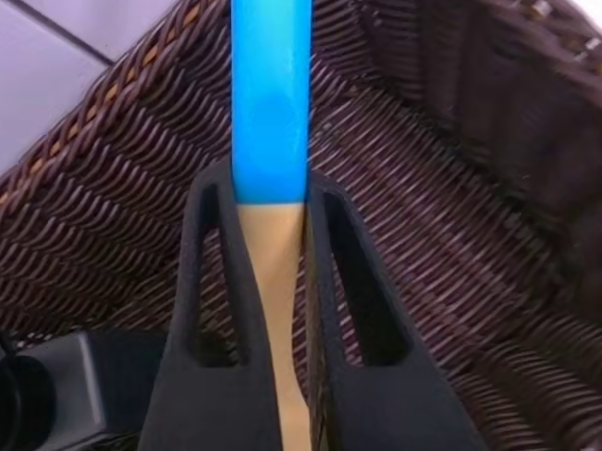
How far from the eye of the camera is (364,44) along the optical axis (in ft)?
0.848

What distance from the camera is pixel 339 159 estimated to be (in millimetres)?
286

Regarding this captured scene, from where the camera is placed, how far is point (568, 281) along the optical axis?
24.4cm

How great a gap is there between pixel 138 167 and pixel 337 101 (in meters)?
0.104

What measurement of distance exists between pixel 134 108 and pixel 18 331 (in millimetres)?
137

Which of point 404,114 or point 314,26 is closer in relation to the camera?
point 314,26

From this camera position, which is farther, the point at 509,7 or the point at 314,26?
the point at 314,26

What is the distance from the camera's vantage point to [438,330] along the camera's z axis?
10.26 inches

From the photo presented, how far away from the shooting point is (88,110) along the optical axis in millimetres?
208

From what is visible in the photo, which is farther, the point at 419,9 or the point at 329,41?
the point at 329,41

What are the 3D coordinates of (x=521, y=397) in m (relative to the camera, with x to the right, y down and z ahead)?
(0.073, 0.058, 0.213)

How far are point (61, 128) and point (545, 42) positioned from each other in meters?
0.161

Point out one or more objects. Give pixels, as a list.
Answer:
- blue-handled utensil (272, 34)

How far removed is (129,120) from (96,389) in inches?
3.79

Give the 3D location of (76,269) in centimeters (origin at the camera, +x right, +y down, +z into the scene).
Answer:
(-10.4, 2.0, 26.5)

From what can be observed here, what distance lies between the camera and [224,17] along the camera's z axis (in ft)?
0.673

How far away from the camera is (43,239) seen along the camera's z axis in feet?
0.779

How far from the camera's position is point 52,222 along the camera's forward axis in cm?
23.2
